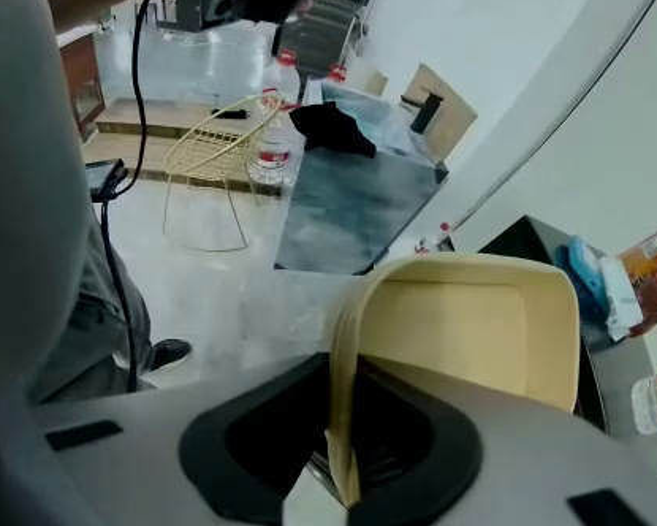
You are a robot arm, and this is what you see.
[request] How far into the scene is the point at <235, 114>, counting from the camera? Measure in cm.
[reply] Close to 152 centimeters.
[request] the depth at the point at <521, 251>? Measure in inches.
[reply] 9 inches.
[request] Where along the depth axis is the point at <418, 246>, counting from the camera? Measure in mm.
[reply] The point at <418, 246> sits about 1065 millimeters away.
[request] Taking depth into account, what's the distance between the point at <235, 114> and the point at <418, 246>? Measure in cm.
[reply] It comes to 156 centimeters.
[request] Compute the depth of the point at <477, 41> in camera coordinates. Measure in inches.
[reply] Maybe 23 inches.
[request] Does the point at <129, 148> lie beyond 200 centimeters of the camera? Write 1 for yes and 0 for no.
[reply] 0
